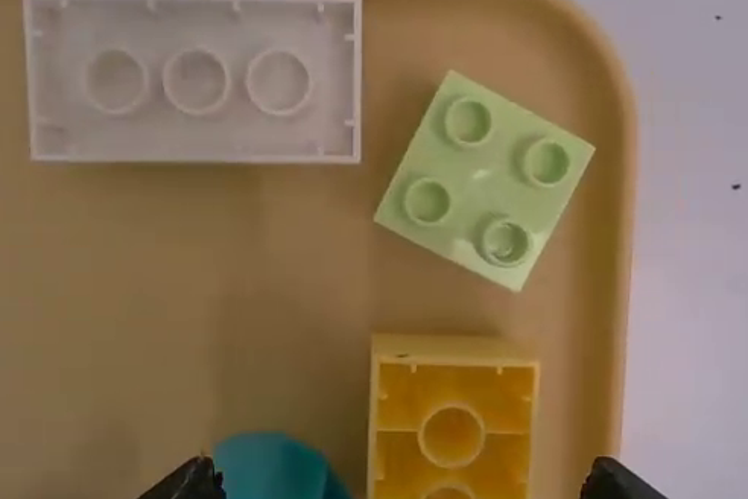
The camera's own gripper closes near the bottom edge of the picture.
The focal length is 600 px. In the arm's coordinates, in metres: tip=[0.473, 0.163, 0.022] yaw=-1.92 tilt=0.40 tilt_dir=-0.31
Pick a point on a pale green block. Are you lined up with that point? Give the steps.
Pale green block: pixel (485, 180)
Where the gripper would land: (400, 448)
Offset right in the image ≈ 0.017 m
Offset up in the image ≈ 0.052 m
Image right, in the arm's axes = (cos(yaw), sin(yaw)) = (cos(-1.92), sin(-1.92)) = (-0.342, -0.940)
Image up, in the arm's axes = (-sin(yaw), cos(yaw)) = (0.940, -0.342)
Move = offset right · image right + offset up · image up = 0.017 · (-0.342, -0.940) + 0.052 · (0.940, -0.342) = (0.043, -0.034) m
Goal = tip + move = (0.473, 0.163) + (0.043, -0.034) = (0.516, 0.129) m
Length of the move = √(0.043² + (-0.034)²) = 0.055 m
Lined up (within 0.02 m)? 0.055 ≥ 0.02, so no
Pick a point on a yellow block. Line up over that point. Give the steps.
Yellow block: pixel (452, 397)
Where the gripper would land: (400, 448)
Offset right in the image ≈ 0.010 m
Offset up in the image ≈ 0.010 m
Image right, in the arm's axes = (cos(yaw), sin(yaw)) = (cos(-1.92), sin(-1.92)) = (-0.342, -0.940)
Image up, in the arm's axes = (-sin(yaw), cos(yaw)) = (0.940, -0.342)
Move = offset right · image right + offset up · image up = 0.010 · (-0.342, -0.940) + 0.010 · (0.940, -0.342) = (0.006, -0.013) m
Goal = tip + move = (0.473, 0.163) + (0.006, -0.013) = (0.479, 0.150) m
Length of the move = √(0.006² + (-0.013)²) = 0.014 m
Lined up before moving (within 0.02 m)? 0.014 < 0.02, so yes
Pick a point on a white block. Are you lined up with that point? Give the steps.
White block: pixel (186, 78)
Where the gripper would land: (400, 448)
Offset right in the image ≈ -0.042 m
Offset up in the image ≈ 0.073 m
Image right, in the arm's axes = (cos(yaw), sin(yaw)) = (cos(-1.92), sin(-1.92)) = (-0.342, -0.940)
Image up, in the arm's axes = (-sin(yaw), cos(yaw)) = (0.940, -0.342)
Move = offset right · image right + offset up · image up = -0.042 · (-0.342, -0.940) + 0.073 · (0.940, -0.342) = (0.083, 0.015) m
Goal = tip + move = (0.473, 0.163) + (0.083, 0.015) = (0.556, 0.178) m
Length of the move = √(0.083² + 0.015²) = 0.084 m
Lined up (within 0.02 m)? 0.084 ≥ 0.02, so no
